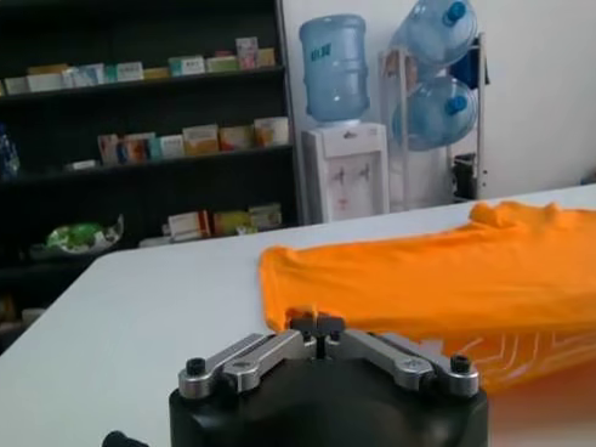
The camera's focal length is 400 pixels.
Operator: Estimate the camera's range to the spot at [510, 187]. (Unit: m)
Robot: 2.121
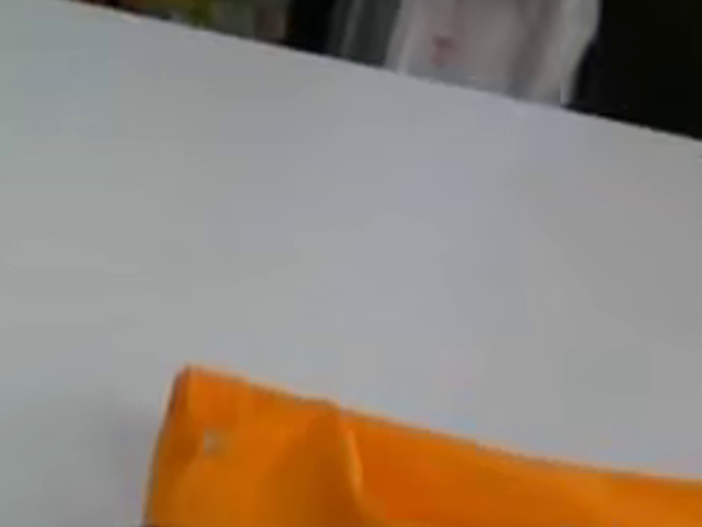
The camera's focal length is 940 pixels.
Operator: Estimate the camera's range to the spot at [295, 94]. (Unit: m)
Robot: 0.568
